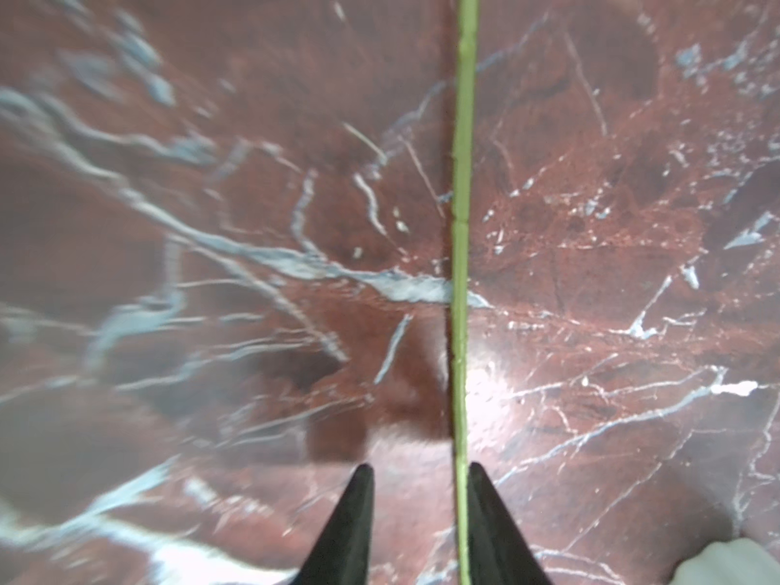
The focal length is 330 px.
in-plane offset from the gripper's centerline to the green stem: right by 0.010 metres and up by 0.072 metres
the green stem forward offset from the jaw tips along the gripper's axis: 0.023 metres
